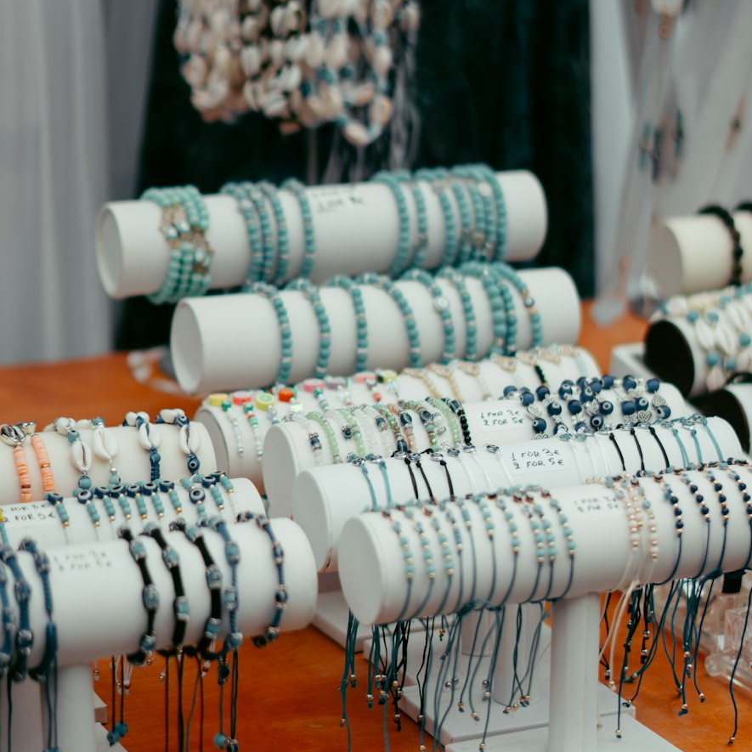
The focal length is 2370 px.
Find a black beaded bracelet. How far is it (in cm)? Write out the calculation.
Pixel: (212, 586)
Edge pixels: (195, 524), (213, 658)
Size in pixels = √((213 − 195)² + (658 − 524)²) = 135 px
Real size ≈ 7.4 cm
Distance = focal length × real size ÷ size in pixels = 2370 × 7.4 ÷ 135 = 129.9 cm
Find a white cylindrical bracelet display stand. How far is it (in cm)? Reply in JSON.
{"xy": [576, 580], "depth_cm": 135.2}
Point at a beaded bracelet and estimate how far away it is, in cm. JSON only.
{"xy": [48, 657], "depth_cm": 125.3}
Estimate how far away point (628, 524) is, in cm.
136.5
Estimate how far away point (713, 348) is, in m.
1.78
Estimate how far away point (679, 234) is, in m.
1.90
